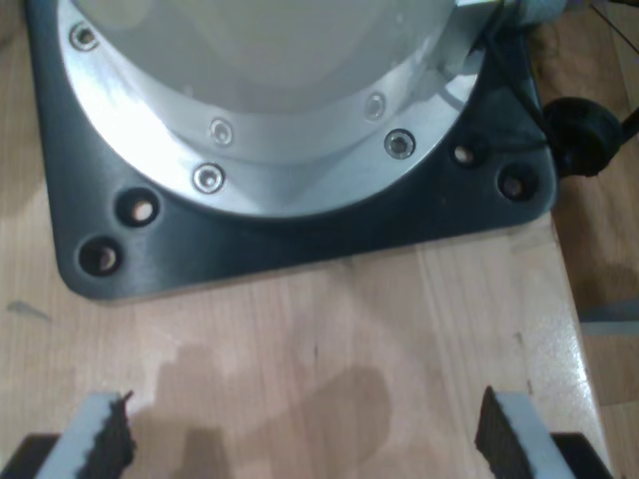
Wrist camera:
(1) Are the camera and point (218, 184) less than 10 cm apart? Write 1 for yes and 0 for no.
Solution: 0
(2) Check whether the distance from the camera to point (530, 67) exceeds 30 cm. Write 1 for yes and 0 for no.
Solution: 0
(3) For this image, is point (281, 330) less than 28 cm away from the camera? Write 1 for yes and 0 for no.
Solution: 1
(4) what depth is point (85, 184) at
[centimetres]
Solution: The camera is 17.7 cm from point (85, 184).
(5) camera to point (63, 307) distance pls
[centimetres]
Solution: Point (63, 307) sits about 17.7 cm away.
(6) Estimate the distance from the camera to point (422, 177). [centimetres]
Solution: Depth: 17.0 cm.
